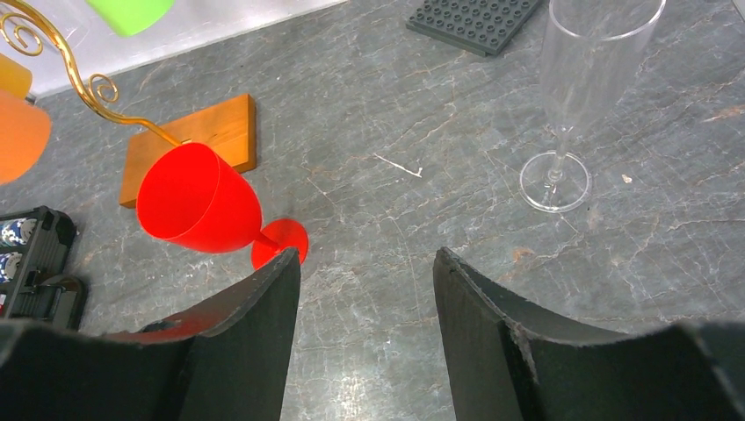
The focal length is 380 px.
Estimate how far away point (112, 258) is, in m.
0.52
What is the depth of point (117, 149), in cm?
61.7
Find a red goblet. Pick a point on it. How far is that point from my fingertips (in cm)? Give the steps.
Where the fingertips would meet: at (366, 254), depth ≈ 15.0 cm
Red goblet: at (198, 201), depth ≈ 35.3 cm
Forward = object depth − fingertip depth = 35.3 − 15.0 = 20.3 cm
Right of the fingertips ≈ -15.9 cm
Down from the fingertips ≈ -2.7 cm
Total distance = √(forward² + right² + down²) = √(20.3² + (-15.9)² + (-2.7)²) = 25.9 cm
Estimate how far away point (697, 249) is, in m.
0.32
